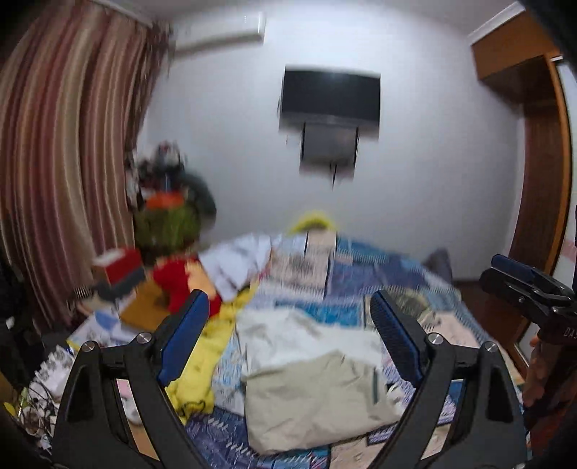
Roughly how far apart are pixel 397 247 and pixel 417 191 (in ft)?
1.656

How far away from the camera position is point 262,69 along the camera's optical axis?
4.774 feet

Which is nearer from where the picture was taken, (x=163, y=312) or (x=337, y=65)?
(x=163, y=312)

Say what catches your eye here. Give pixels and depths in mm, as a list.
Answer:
- red plush toy (173, 277): 634 mm
- patchwork bedspread (390, 277): 779 mm
- cream garment (317, 389): 333 mm
- yellow blanket (213, 346): 431 mm
- dark television (330, 96): 1407 mm

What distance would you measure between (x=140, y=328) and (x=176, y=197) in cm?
118.5

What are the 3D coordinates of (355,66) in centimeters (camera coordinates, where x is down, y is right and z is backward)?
(-133.4, 53.2, -134.8)

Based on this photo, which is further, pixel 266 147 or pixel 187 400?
pixel 266 147

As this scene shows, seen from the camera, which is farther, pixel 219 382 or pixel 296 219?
pixel 296 219

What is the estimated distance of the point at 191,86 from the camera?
1.556 m

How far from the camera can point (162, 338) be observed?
6.9cm

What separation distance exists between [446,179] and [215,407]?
2.067 metres

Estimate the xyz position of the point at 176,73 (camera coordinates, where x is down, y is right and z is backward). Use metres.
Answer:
(-1.546, -1.092, -1.522)

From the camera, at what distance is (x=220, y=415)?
1.000 feet

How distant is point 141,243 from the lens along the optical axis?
1.521 m

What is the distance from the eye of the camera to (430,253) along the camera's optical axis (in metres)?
1.714

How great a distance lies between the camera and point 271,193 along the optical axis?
5.799 feet

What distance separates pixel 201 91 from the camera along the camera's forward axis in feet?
5.129

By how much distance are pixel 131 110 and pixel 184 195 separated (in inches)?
40.65
